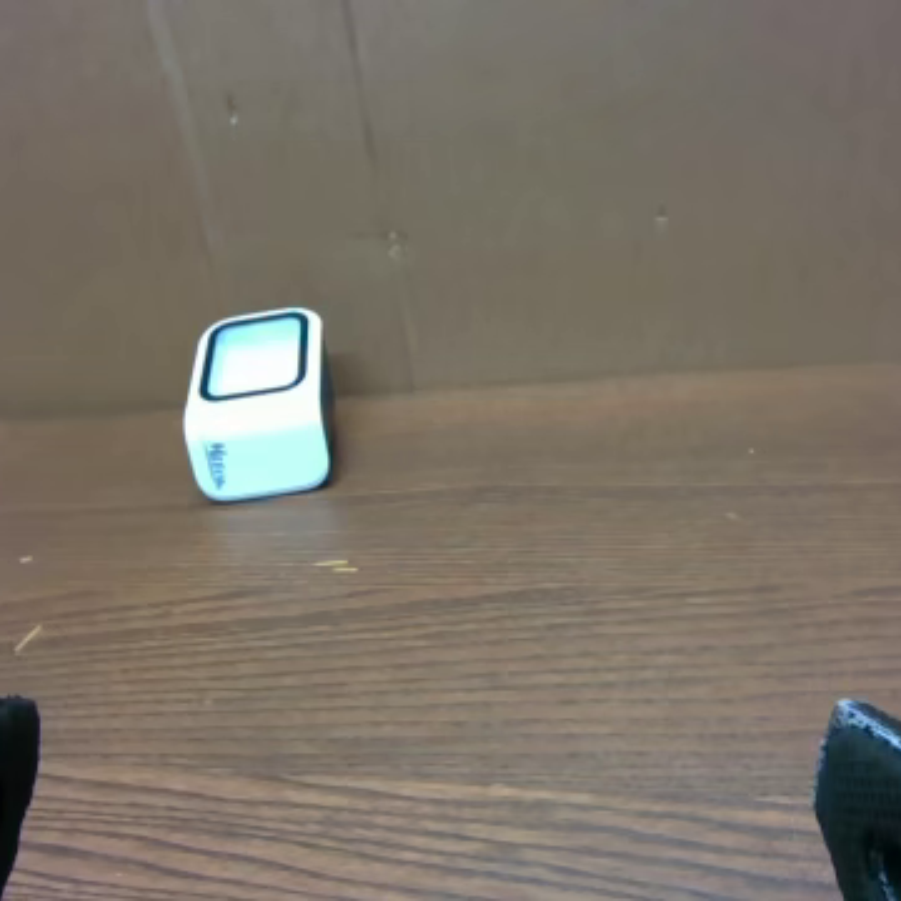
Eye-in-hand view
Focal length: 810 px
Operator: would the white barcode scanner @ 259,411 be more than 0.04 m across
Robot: Yes.
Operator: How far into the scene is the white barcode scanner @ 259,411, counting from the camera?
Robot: 0.517 m or so.
